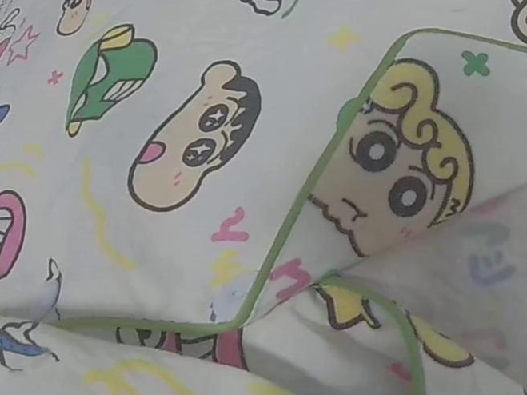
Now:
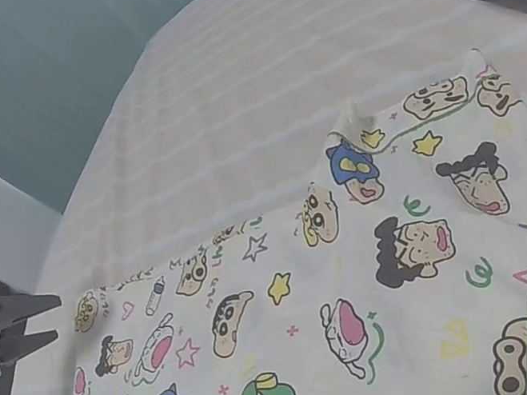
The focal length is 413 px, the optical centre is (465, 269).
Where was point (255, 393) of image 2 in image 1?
[95, 57]
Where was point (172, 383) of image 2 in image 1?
out of view
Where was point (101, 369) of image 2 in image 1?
out of view
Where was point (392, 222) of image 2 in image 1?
out of view
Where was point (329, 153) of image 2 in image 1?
out of view
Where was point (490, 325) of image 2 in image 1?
out of view
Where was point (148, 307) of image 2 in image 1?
out of view
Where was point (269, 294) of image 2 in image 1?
out of view
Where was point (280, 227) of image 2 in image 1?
out of view
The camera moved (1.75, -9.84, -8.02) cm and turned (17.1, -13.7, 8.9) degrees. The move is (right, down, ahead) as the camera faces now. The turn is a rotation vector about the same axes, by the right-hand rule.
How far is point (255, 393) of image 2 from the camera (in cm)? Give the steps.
In image 1: (95, 57)
Lens distortion: too large to triangulate
Estimated depth ≈ 24.7 cm
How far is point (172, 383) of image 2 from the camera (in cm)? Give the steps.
In image 1: out of view, so can't triangulate
Estimated depth ≈ 28.0 cm
